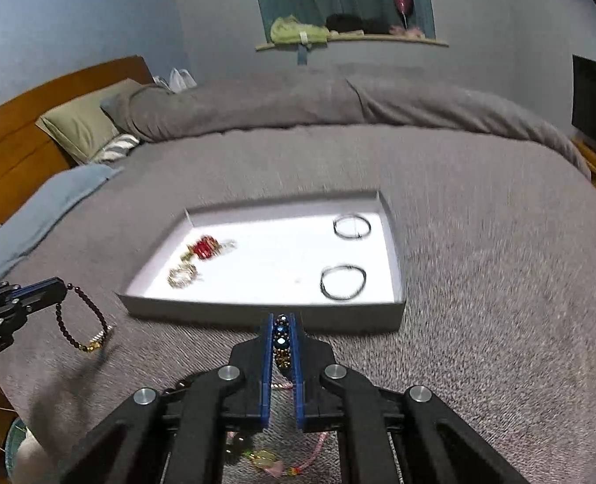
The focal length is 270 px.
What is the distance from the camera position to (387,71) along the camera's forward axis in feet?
3.368

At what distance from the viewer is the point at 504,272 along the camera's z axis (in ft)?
0.759

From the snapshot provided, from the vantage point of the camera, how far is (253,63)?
1971mm

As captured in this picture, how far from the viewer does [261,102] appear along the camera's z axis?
803mm

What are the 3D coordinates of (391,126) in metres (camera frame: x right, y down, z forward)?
(0.261, -0.321, 0.673)

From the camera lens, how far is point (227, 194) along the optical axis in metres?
0.476

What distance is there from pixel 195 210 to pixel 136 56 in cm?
182.0

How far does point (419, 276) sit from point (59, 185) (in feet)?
3.399

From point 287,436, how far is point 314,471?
1.34 inches

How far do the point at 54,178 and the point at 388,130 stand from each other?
1.148 metres

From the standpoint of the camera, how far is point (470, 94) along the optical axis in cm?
60.9

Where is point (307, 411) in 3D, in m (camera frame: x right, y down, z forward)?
(0.003, 0.047, 0.064)

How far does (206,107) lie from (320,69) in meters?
0.599

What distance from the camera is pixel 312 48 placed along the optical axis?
183.7 cm

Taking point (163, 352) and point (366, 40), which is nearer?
point (163, 352)

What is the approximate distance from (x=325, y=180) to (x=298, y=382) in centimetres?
41.6

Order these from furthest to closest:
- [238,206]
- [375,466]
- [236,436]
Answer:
[238,206]
[236,436]
[375,466]

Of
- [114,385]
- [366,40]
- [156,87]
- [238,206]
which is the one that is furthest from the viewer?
[366,40]

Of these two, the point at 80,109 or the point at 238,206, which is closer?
the point at 238,206

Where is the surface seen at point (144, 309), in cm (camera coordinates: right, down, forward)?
(-16.1, 7.0, 24.6)

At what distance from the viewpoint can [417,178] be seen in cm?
42.8

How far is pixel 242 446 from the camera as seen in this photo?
5.77 inches
